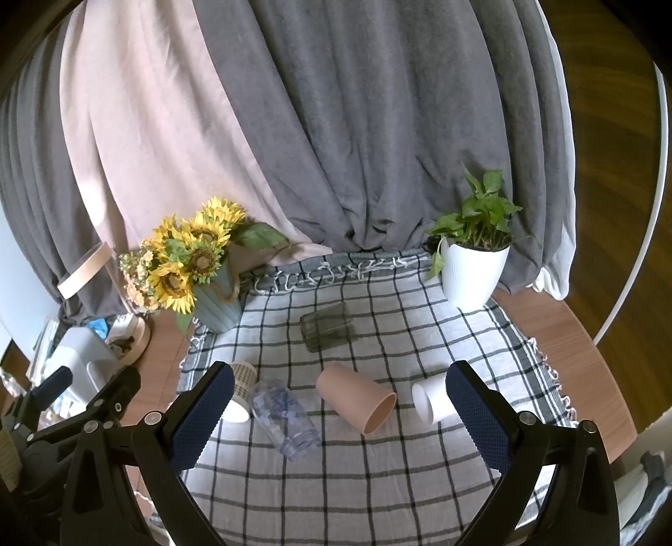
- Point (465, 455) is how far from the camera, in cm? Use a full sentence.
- In this image, the depth of point (465, 455) is roughly 28.4 centimetres.
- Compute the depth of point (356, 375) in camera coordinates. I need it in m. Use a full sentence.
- Point (356, 375) has a depth from the camera of 0.367 metres.
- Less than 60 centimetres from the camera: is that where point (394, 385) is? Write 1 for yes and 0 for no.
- 1
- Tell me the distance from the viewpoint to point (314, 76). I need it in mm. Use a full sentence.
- Point (314, 76) appears at a camera distance of 345 millimetres.
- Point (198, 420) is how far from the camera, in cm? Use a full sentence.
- The z-distance from the camera to point (198, 420) is 7.4 centimetres.
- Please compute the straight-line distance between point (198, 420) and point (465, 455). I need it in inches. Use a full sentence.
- Going straight from point (198, 420) to point (465, 455) covers 14.5 inches.
